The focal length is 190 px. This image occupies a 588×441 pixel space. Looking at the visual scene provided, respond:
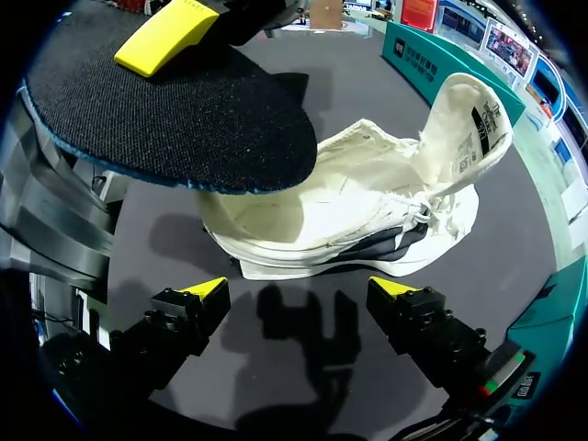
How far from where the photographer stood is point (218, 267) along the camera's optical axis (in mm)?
193

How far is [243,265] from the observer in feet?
0.57

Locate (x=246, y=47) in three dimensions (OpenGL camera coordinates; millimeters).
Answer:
(-197, 628, -530)

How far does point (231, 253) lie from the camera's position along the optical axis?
123 mm

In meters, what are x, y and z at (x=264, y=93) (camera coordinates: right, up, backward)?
(-0.016, 0.056, -0.080)

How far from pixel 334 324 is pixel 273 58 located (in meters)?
0.62

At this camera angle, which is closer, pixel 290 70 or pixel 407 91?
pixel 407 91

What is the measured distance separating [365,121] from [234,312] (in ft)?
0.66

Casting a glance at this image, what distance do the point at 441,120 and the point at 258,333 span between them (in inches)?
9.36

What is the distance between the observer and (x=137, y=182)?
25.9 cm

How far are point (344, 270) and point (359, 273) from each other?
0.054 feet

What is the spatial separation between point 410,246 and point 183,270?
237 mm

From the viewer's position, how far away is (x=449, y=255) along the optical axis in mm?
179

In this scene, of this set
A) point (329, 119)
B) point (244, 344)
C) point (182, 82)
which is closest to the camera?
point (182, 82)

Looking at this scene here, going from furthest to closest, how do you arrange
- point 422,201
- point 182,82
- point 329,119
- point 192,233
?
point 329,119 → point 192,233 → point 422,201 → point 182,82

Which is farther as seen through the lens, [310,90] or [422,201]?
[310,90]

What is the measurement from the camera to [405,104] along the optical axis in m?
0.31

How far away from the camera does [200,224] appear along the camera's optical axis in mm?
217

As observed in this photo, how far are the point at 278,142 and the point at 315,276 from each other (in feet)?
0.47

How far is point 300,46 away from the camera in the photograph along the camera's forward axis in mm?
485

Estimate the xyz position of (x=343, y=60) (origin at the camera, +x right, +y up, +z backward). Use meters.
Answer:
(0.125, 0.419, -0.410)

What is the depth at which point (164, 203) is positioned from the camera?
234 mm

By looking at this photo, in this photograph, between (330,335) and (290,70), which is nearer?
(330,335)
